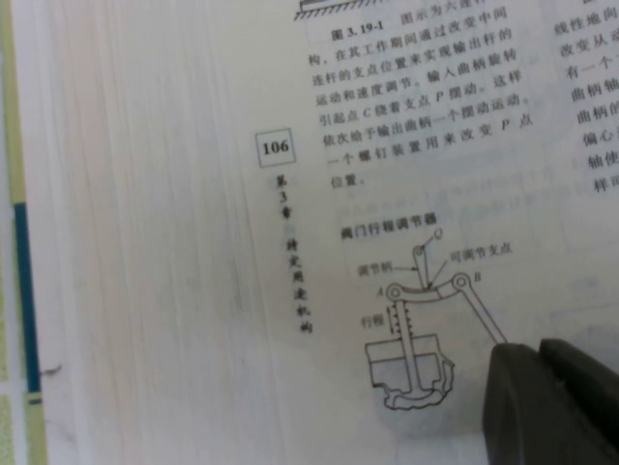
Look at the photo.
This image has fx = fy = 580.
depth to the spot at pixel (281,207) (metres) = 0.16
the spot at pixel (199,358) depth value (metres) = 0.15
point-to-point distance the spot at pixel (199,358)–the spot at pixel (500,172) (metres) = 0.09
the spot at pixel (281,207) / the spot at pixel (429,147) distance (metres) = 0.04
